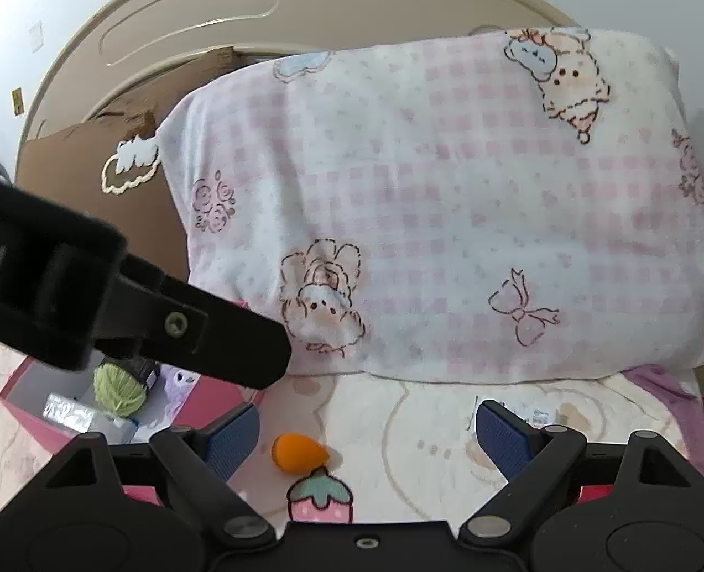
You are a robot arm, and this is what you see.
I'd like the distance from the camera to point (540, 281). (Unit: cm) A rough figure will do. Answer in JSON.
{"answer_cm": 37}
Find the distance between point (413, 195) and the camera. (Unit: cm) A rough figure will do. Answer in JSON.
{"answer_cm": 41}
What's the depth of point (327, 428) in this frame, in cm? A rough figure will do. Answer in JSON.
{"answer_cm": 40}
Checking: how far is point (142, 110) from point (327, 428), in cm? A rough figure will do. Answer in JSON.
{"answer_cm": 55}
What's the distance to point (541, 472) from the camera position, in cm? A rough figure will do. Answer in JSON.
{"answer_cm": 7}
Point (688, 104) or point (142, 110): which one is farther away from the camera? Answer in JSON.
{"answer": "point (142, 110)"}
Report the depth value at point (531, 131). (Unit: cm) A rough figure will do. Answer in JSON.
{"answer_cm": 36}
